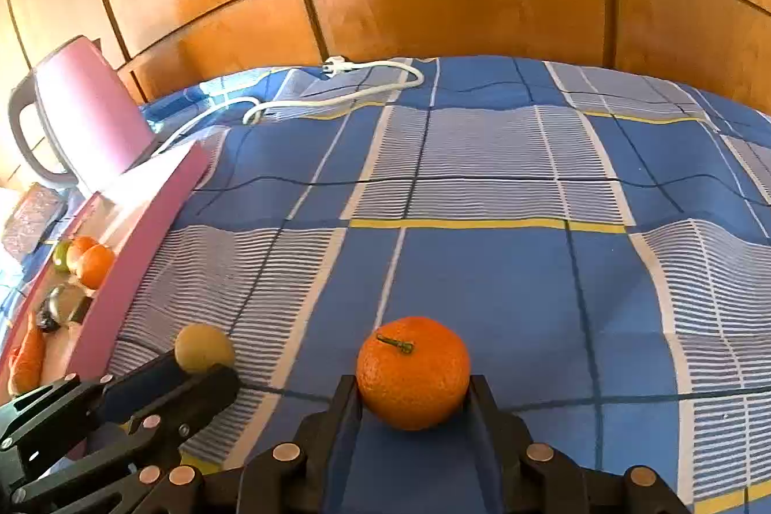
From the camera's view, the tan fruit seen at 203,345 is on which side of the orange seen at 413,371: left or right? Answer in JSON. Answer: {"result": "left"}
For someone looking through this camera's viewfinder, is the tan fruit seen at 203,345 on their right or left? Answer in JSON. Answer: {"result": "left"}
